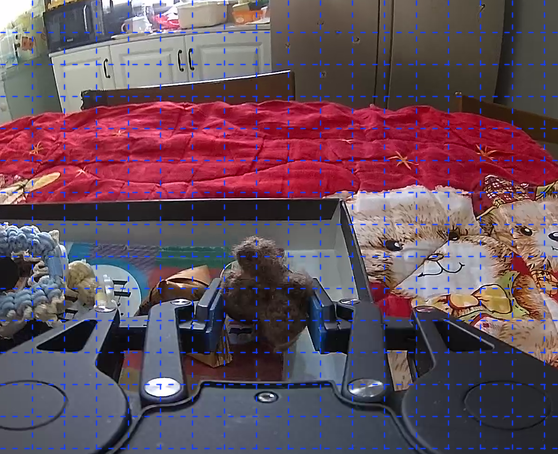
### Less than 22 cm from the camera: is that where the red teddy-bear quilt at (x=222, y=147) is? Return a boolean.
false

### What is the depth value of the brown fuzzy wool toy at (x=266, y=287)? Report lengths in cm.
Around 12.5 cm.

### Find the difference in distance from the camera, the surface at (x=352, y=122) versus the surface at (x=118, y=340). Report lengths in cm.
I'd say 33.9 cm.

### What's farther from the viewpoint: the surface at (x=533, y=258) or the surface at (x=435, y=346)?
The surface at (x=533, y=258) is farther.

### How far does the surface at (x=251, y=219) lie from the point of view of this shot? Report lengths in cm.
Roughly 22.3 cm from the viewpoint.

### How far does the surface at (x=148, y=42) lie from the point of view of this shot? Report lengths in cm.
Maybe 148.4 cm.

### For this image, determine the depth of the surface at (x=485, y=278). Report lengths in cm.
Somewhere near 20.6 cm.

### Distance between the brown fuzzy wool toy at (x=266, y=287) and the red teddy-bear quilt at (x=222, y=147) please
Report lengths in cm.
Straight line: 26.5 cm.

